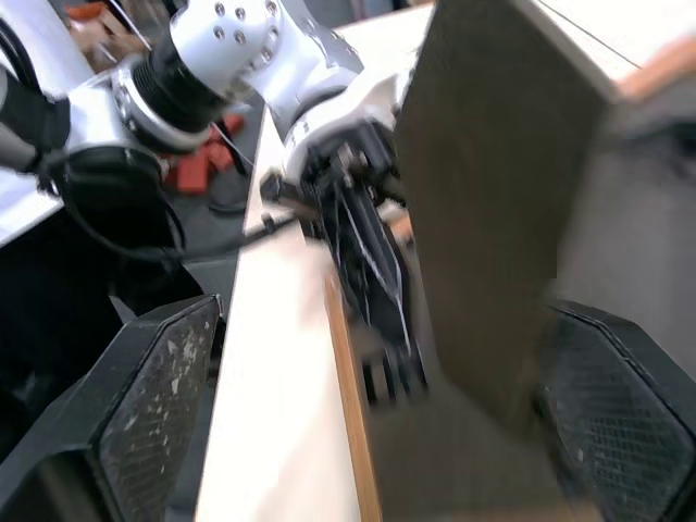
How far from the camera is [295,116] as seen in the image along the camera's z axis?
0.739 ft

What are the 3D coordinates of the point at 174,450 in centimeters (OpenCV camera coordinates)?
(-2.8, 3.2, 7.2)

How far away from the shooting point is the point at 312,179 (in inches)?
7.61

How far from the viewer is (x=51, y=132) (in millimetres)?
246

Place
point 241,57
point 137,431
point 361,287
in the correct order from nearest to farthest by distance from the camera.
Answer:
point 137,431 → point 361,287 → point 241,57

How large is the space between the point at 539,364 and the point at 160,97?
242 mm

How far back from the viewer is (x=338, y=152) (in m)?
0.18

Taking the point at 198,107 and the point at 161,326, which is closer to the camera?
the point at 161,326

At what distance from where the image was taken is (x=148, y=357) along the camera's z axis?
0.215 ft

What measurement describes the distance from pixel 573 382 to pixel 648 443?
1.7cm

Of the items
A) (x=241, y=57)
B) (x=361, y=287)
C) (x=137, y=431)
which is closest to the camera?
(x=137, y=431)

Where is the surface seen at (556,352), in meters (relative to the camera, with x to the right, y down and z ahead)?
(0.041, 0.018, 0.082)

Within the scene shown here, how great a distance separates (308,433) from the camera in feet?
0.72

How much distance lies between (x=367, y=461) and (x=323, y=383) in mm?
79

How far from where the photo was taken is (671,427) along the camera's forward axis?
0.191ft

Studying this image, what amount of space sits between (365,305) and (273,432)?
111mm

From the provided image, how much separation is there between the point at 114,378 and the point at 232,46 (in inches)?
7.93

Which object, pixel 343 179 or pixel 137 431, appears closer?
pixel 137 431

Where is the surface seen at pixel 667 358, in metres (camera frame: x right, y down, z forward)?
(0.052, 0.016, 0.068)

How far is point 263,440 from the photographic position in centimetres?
22.4

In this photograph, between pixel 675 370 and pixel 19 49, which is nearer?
pixel 675 370

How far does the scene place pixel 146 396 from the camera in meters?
0.06
